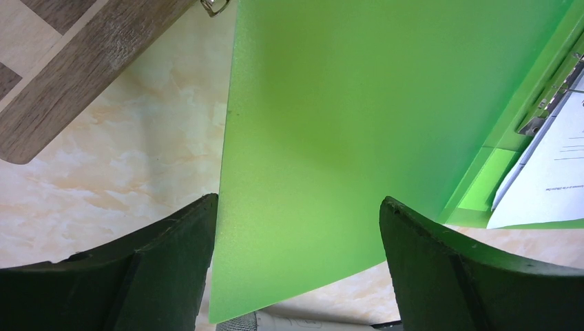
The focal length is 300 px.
| fingertip-to-green sheet at (376,83) lateral offset | 45 millimeters right |
